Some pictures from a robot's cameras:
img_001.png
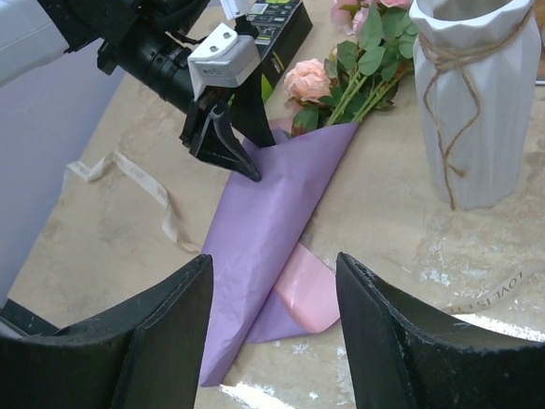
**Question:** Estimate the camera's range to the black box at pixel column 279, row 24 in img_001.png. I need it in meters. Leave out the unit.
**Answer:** 0.578

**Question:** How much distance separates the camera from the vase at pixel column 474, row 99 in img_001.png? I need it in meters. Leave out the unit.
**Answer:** 0.235

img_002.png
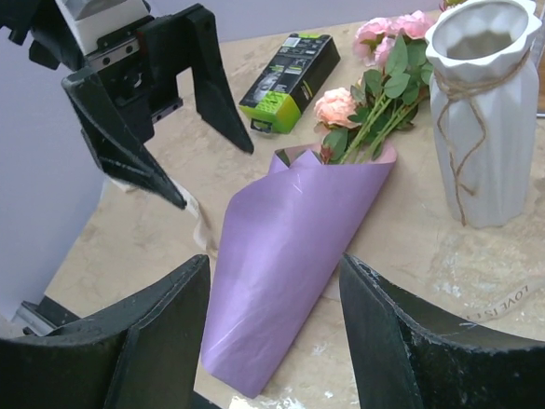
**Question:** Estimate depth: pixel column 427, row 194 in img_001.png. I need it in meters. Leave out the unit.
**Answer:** 0.415

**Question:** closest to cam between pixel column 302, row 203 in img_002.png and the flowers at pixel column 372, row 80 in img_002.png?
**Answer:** pixel column 302, row 203 in img_002.png

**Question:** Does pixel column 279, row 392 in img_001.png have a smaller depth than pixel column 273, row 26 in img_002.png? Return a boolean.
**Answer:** True

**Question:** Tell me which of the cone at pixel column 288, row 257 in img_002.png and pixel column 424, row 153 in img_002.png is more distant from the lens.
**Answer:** pixel column 424, row 153 in img_002.png

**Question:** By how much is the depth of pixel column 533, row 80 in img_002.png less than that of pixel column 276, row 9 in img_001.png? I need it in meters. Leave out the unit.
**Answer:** 0.334

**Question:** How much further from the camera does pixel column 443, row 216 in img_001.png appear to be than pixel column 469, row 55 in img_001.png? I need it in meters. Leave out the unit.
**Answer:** 0.177

